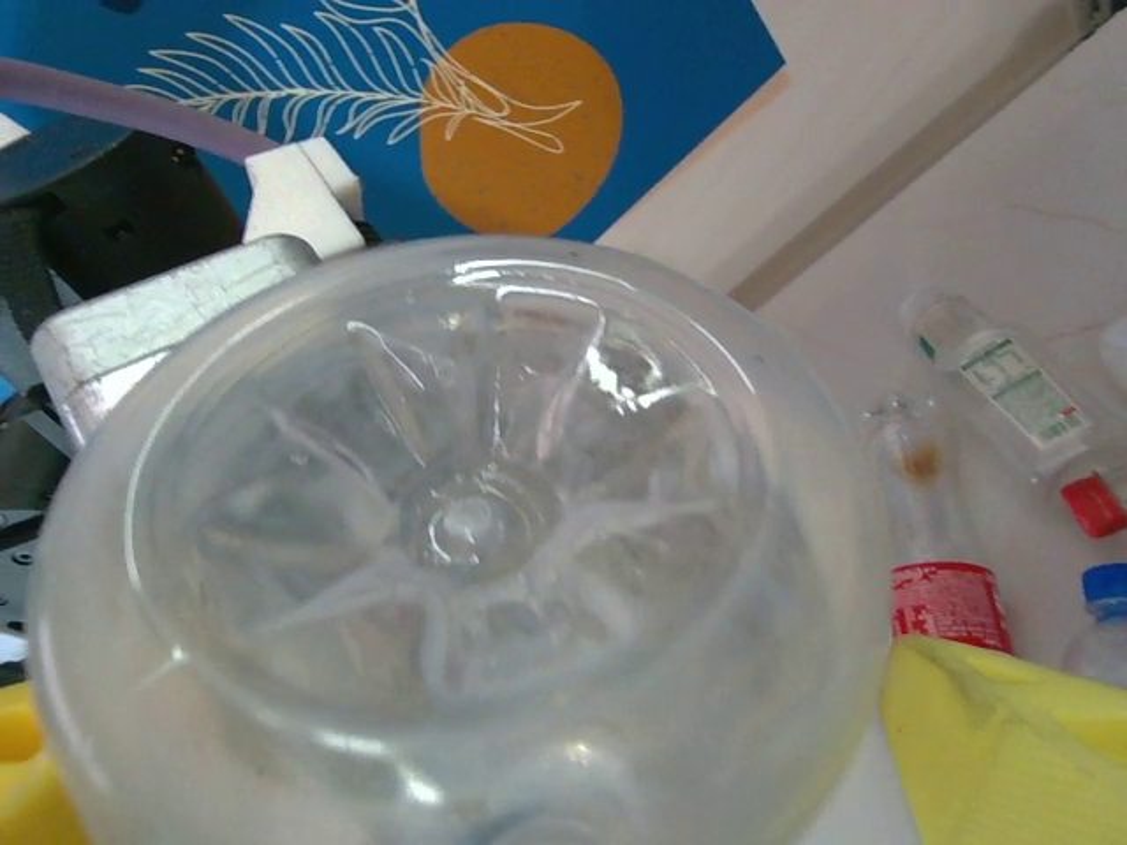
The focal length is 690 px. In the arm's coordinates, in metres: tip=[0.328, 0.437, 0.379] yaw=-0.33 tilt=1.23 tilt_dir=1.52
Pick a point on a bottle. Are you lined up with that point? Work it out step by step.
Bottle: at (944, 594)
Where the gripper would land, going straight down: below the picture
Offset right in the picture ≈ 0.007 m
Offset up in the picture ≈ 0.119 m
Picture right, in the arm's axes = (cos(yaw), sin(yaw)) = (cos(-0.33), sin(-0.33)) = (0.946, -0.324)
Picture up, in the arm's axes = (-sin(yaw), cos(yaw)) = (0.324, 0.946)
Move = offset right × picture right + offset up × picture up = 0.007 × (0.946, -0.324) + 0.119 × (0.324, 0.946) = (0.045, 0.110) m
Goal = tip + move = (0.328, 0.437) + (0.045, 0.110) = (0.373, 0.547) m
Length of the move = √(0.045² + 0.110²) = 0.119 m
Lined up (within 0.02 m)? 0.119 ≥ 0.02, so no
